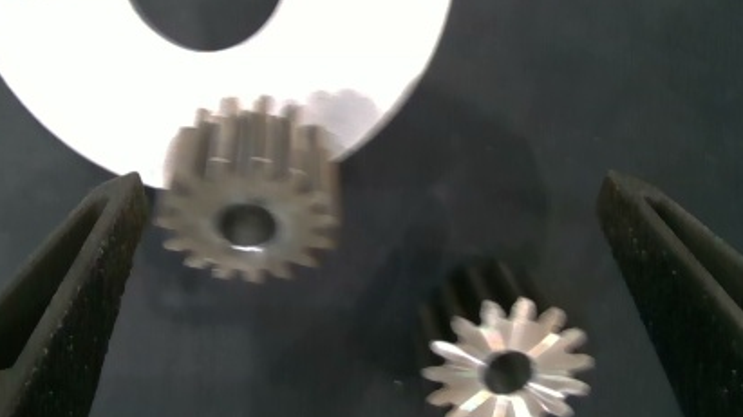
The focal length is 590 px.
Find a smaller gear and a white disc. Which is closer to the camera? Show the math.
Smaller gear: pixel (250, 204), depth ~ 14.2 cm
White disc: pixel (114, 87), depth ~ 17.0 cm
Compare the depths: 14.2 < 17.0
Closer to the camera: smaller gear
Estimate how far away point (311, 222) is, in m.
0.143
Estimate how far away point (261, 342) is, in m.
0.206
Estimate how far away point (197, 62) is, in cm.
16.8
